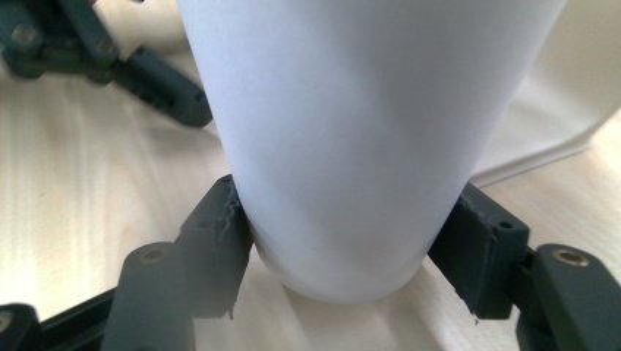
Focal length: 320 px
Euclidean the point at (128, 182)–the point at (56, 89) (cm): 8.9
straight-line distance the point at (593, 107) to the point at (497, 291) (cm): 12.4
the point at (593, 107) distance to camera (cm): 14.1
